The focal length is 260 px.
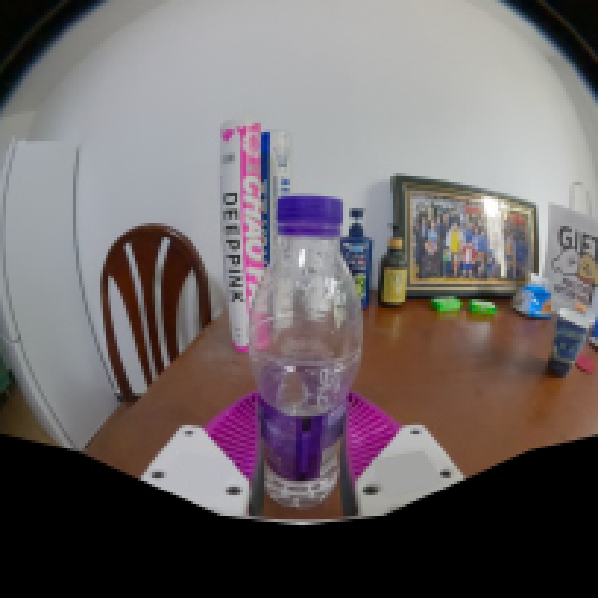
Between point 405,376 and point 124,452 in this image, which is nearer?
point 124,452

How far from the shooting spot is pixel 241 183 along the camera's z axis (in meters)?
0.347

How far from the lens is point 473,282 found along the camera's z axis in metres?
0.646

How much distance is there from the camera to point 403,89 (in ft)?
1.804

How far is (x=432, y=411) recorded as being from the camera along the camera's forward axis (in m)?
0.269

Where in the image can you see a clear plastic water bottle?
(303,347)

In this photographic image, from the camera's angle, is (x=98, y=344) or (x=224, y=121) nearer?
(x=224, y=121)

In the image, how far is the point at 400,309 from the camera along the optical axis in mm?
607

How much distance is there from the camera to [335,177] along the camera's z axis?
26.38 inches

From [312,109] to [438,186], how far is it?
1.421ft

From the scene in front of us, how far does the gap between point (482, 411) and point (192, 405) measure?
38.5 cm

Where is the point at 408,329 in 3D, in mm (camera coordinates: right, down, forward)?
(227, 65, 494)

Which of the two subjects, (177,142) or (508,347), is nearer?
(508,347)

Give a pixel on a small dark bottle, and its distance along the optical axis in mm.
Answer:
(356, 259), 566 mm

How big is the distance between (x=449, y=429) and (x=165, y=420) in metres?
0.346

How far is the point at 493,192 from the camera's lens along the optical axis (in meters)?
0.571

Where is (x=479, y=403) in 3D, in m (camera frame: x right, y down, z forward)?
(0.246, 0.146, 0.263)

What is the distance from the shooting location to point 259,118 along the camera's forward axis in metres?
0.625

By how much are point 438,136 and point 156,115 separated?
3.152 ft

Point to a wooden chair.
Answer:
[150, 288]

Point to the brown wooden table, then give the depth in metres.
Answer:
[473, 382], 0.307 metres
